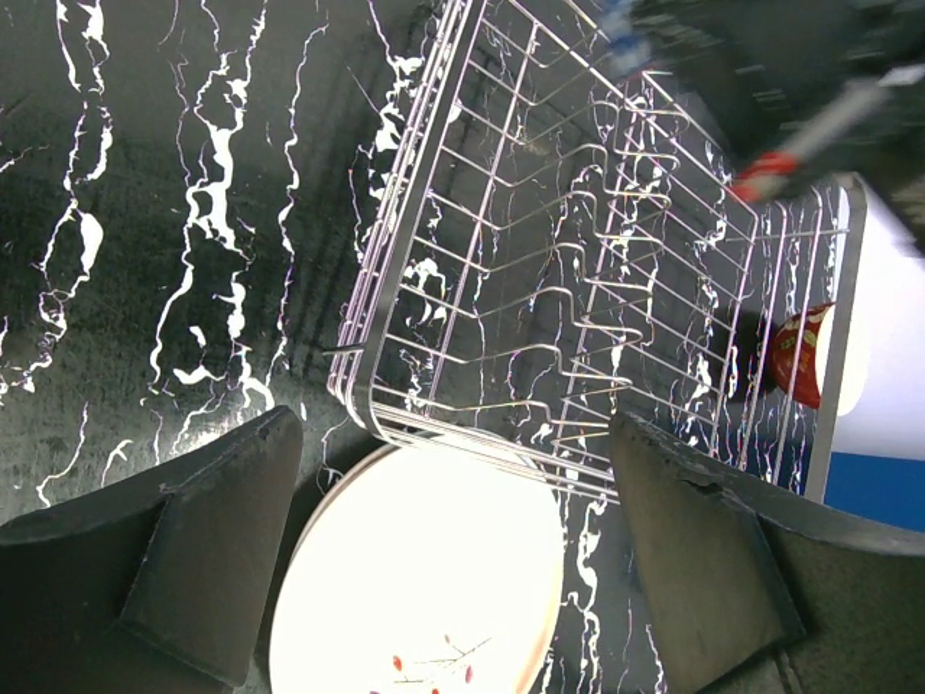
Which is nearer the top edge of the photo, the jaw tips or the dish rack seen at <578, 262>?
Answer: The dish rack seen at <578, 262> is closer to the top edge than the jaw tips.
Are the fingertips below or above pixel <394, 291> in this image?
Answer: The fingertips appear below pixel <394, 291> in the image.
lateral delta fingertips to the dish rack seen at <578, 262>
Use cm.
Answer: Something like 9.0 centimeters to the right.
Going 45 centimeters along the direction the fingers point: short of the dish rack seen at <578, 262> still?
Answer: no
